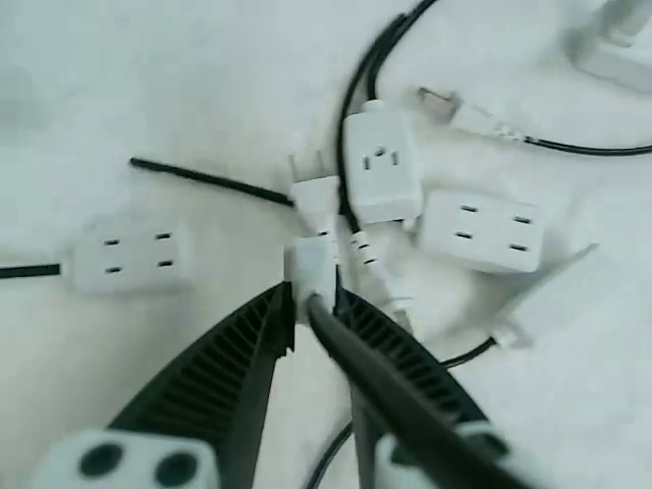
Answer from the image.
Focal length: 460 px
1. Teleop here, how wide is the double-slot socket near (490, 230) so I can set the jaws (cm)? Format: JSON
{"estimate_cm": 3.2}
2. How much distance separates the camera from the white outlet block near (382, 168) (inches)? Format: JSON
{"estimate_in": 7.8}
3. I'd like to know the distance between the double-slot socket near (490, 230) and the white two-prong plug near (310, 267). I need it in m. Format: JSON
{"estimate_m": 0.097}
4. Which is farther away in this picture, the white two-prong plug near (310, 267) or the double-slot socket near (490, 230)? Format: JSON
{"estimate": "double-slot socket"}
